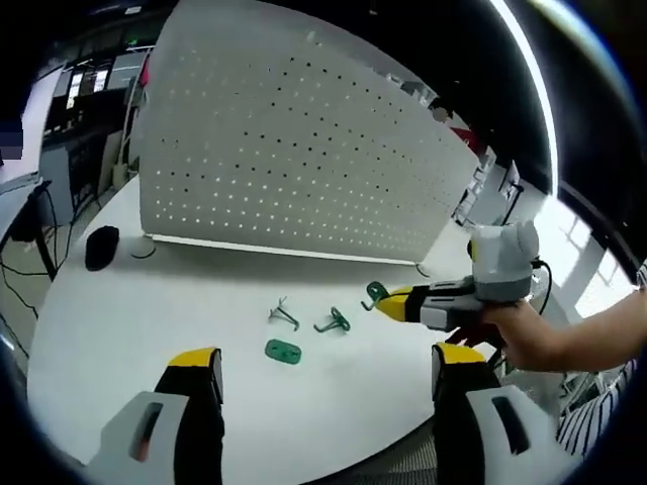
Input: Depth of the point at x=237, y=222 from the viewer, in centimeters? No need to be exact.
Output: 34
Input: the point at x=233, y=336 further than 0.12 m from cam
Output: yep
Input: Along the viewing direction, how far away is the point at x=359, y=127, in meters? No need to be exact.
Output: 0.31
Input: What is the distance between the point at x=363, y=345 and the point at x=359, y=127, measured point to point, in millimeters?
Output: 346
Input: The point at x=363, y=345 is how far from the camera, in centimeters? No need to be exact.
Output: 30
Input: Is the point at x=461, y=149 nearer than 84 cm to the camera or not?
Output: yep
